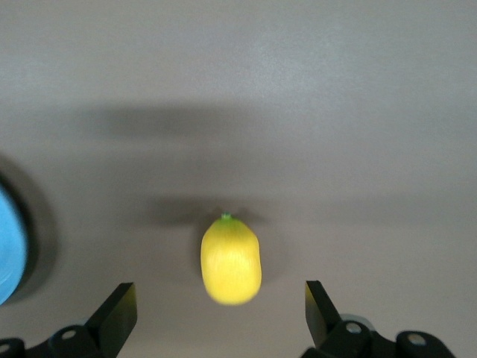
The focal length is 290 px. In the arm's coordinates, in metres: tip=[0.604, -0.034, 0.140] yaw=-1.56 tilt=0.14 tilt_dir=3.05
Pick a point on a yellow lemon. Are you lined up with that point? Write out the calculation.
Yellow lemon: at (229, 250)
Spot straight below the gripper: (230, 203)
Offset right in the picture: about 0.000 m
Offset up in the picture: about -0.029 m
Picture right, in the arm's axes = (cos(yaw), sin(yaw)) = (cos(-1.56), sin(-1.56)) = (0.011, -1.000)
Picture up, in the arm's axes = (-sin(yaw), cos(yaw)) = (1.000, 0.011)
Move = offset right * picture right + offset up * picture up = 0.000 * (0.011, -1.000) + (-0.029) * (1.000, 0.011) = (-0.029, 0.000) m
Goal = tip + move = (0.604, -0.034) + (-0.029, 0.000) = (0.575, -0.034) m
Length of the move = sqrt((-0.029)^2 + 0.000^2) = 0.029 m
Lined up (within 0.02 m)? 0.029 >= 0.02, so no
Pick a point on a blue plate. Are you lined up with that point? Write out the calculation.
Blue plate: at (13, 236)
Spot straight below the gripper: (230, 203)
Offset right in the picture: about -0.223 m
Offset up in the picture: about -0.031 m
Picture right, in the arm's axes = (cos(yaw), sin(yaw)) = (cos(-1.56), sin(-1.56)) = (0.011, -1.000)
Picture up, in the arm's axes = (-sin(yaw), cos(yaw)) = (1.000, 0.011)
Move = offset right * picture right + offset up * picture up = -0.223 * (0.011, -1.000) + (-0.031) * (1.000, 0.011) = (-0.033, 0.223) m
Goal = tip + move = (0.604, -0.034) + (-0.033, 0.223) = (0.571, 0.189) m
Length of the move = sqrt((-0.033)^2 + 0.223^2) = 0.225 m
Lined up (within 0.02 m)? 0.225 >= 0.02, so no
